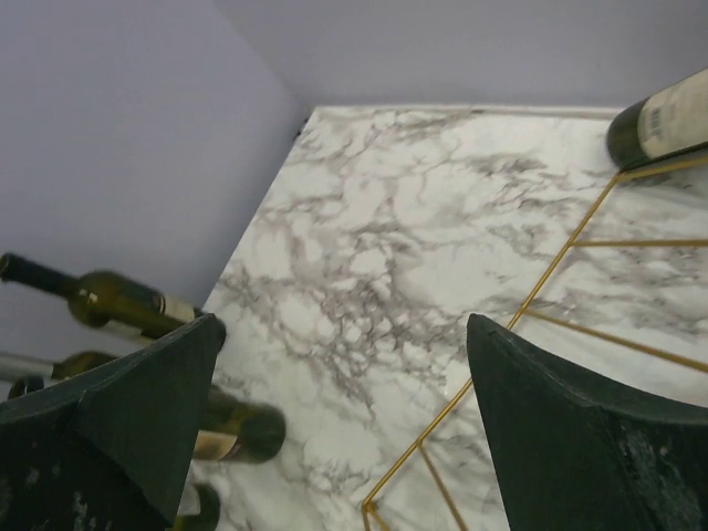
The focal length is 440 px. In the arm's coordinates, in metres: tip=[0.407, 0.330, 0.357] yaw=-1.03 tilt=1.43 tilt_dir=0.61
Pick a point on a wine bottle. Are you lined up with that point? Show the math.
Wine bottle: at (665, 126)
Spot straight below the gripper: (524, 449)
Offset right in the image ≈ 0.181 m
Offset up in the image ≈ 0.226 m
Image right, in the arm's axes = (cos(yaw), sin(yaw)) = (cos(-1.03), sin(-1.03)) = (0.515, -0.857)
Image up, in the arm's axes = (-sin(yaw), cos(yaw)) = (0.857, 0.515)
Move = offset right × image right + offset up × image up = 0.181 × (0.515, -0.857) + 0.226 × (0.857, 0.515) = (0.287, -0.039) m
New position = tip + move = (0.407, 0.330) + (0.287, -0.039) = (0.694, 0.291) m
Distance to move = √(0.287² + (-0.039)²) = 0.290 m
Lined up (within 0.02 m)? 0.290 ≥ 0.02, so no
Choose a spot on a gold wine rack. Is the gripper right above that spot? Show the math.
Gold wine rack: at (370, 513)
Spot straight below the gripper: (524, 449)
Offset right in the image ≈ -0.166 m
Offset up in the image ≈ -0.049 m
Image right, in the arm's axes = (cos(yaw), sin(yaw)) = (cos(-1.03), sin(-1.03)) = (0.515, -0.857)
Image up, in the arm's axes = (-sin(yaw), cos(yaw)) = (0.857, 0.515)
Move = offset right × image right + offset up × image up = -0.166 × (0.515, -0.857) + (-0.049) × (0.857, 0.515) = (-0.127, 0.117) m
New position = tip + move = (0.407, 0.330) + (-0.127, 0.117) = (0.280, 0.447) m
Distance to move = √((-0.127)² + 0.117²) = 0.173 m
Lined up (within 0.02 m)? 0.173 ≥ 0.02, so no
